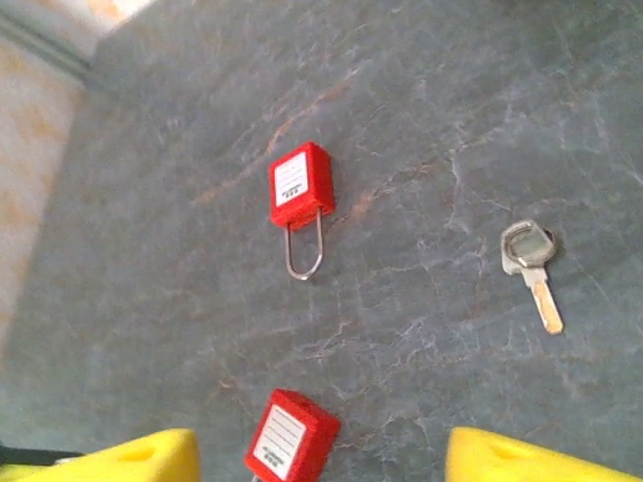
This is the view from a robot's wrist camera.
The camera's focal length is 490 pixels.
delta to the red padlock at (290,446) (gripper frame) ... left: 1.7 cm, then down: 12.0 cm, then forward: 11.7 cm
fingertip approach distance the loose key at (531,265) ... 12.6 cm
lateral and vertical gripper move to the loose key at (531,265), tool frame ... right: 9.2 cm, then down: 2.1 cm
